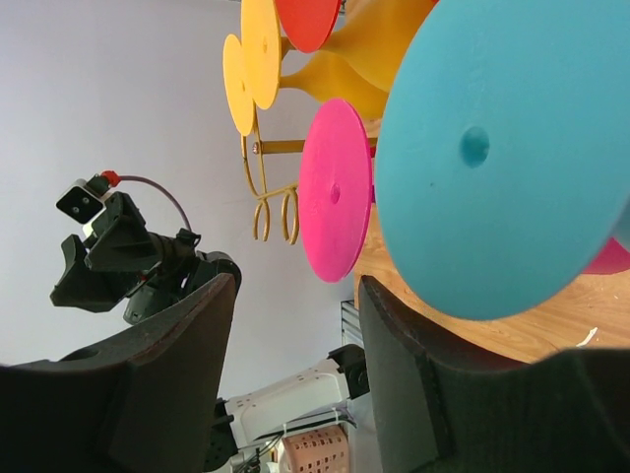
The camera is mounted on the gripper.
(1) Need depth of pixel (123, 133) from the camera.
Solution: It's roughly 31.0 in from the lens.
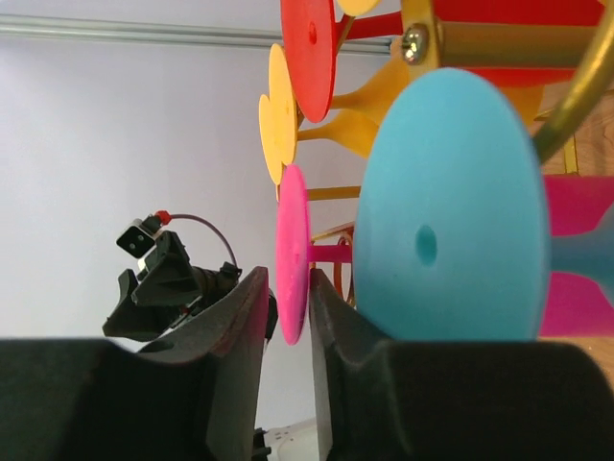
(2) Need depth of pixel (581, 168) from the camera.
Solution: It's roughly 16.0 in from the lens.
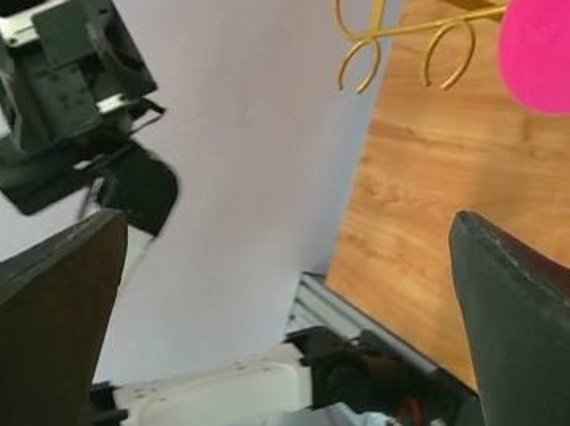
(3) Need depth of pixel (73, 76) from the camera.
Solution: It's roughly 17.1 in from the lens.
